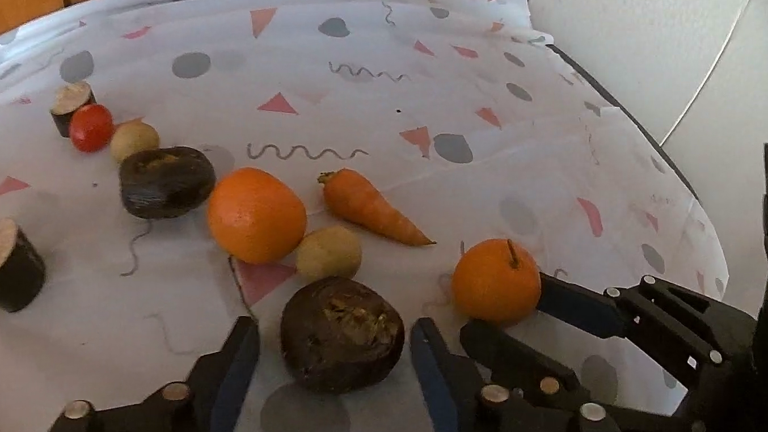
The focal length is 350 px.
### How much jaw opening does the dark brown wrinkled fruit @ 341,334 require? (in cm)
about 4.2 centimeters

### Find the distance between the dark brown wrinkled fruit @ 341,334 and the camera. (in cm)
about 10.6 centimeters

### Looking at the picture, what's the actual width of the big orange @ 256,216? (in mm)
about 39 millimeters

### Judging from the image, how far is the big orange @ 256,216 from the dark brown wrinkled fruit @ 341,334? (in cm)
about 5.2 centimeters

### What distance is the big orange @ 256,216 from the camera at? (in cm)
about 12.5 centimeters

